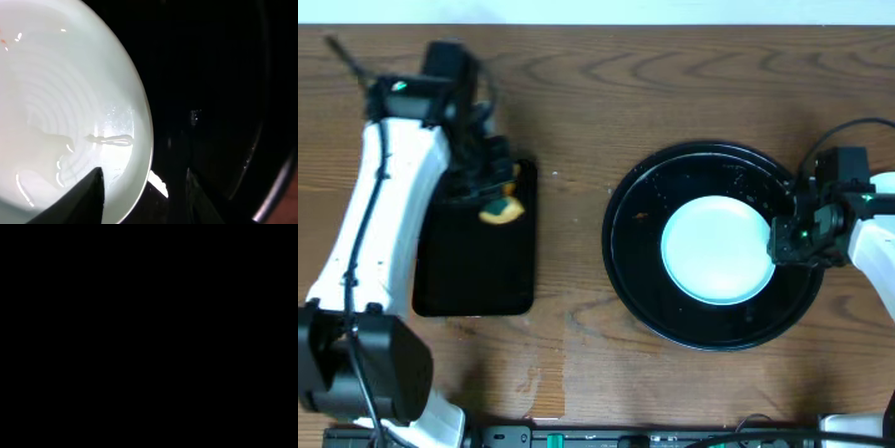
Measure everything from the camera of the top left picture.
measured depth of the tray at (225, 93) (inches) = 4.8
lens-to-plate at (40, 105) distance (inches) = 5.4
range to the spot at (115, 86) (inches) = 5.1
